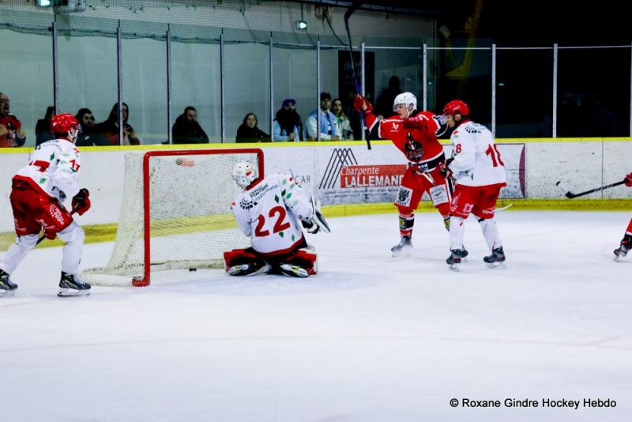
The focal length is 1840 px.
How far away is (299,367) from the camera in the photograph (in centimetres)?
752

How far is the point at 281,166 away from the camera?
1997 cm

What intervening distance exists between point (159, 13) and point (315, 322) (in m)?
12.9

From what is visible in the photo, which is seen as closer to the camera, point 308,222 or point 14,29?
point 308,222

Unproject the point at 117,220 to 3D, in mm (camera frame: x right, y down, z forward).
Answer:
(-1846, 84, 17094)

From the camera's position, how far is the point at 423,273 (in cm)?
1275

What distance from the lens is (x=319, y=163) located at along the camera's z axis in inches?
813

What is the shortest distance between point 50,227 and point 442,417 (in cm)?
497

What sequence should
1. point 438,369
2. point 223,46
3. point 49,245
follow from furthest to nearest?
point 223,46
point 49,245
point 438,369

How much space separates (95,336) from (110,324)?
579 millimetres

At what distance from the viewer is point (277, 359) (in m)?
7.81

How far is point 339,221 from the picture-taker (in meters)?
19.6

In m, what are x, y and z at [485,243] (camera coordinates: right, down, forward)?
(1.48, 0.28, 16.05)

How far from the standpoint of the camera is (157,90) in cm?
1984

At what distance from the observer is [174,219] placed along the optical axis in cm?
1380

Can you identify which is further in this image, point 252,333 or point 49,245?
point 49,245

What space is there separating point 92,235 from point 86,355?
8617 millimetres

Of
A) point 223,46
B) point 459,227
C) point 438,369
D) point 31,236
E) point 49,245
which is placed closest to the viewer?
point 438,369

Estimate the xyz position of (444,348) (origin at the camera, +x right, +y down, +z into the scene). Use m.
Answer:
(0.57, 0.61, 8.15)

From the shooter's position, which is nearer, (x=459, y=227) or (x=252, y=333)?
(x=252, y=333)

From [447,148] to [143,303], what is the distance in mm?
11608

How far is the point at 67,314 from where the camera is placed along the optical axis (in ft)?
32.5

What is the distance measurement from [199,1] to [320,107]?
2.47m
